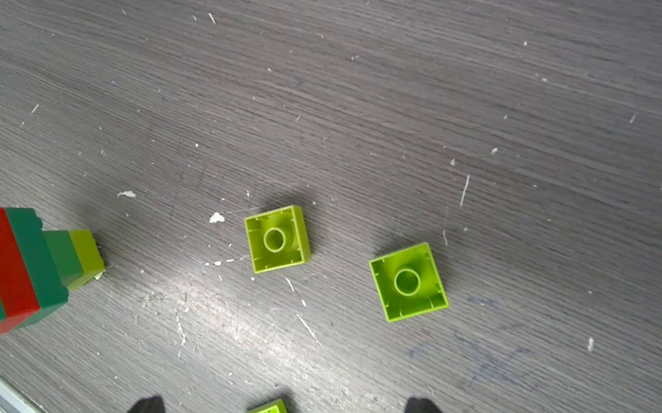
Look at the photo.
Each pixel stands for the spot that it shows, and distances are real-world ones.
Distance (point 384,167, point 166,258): 16 cm
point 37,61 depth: 28 cm
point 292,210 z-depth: 21 cm
